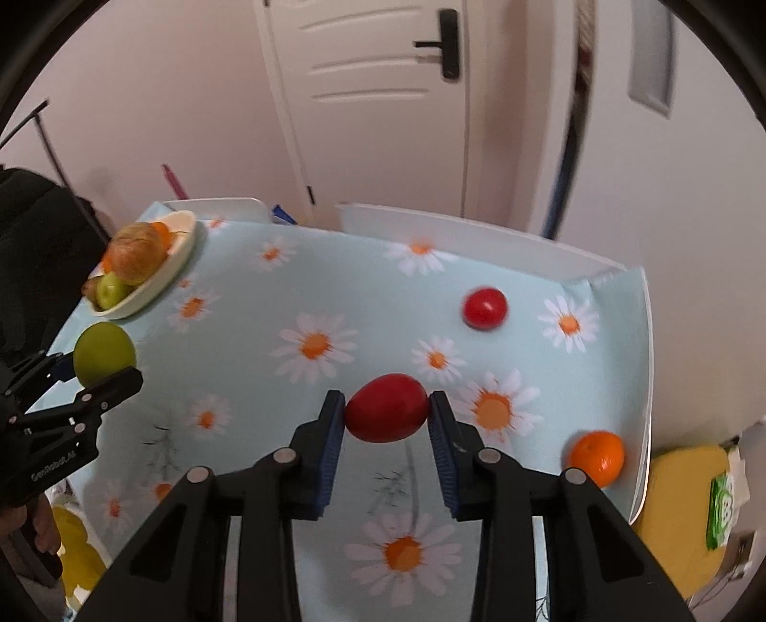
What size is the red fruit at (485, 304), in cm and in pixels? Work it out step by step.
True size ~ 3.0 cm
Opposite edges: (485, 287), (485, 330)
Size in the image = 330 - 287 = 43 px
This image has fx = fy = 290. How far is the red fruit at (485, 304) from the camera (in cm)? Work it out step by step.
Depth = focal length * true size / size in the image = 290 * 3.0 / 43 = 20.2 cm
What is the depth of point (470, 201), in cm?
107.4
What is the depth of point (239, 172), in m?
0.96
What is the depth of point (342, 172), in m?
1.19
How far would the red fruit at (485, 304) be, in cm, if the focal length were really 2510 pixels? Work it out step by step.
Depth = focal length * true size / size in the image = 2510 * 3.0 / 43 = 175.1 cm
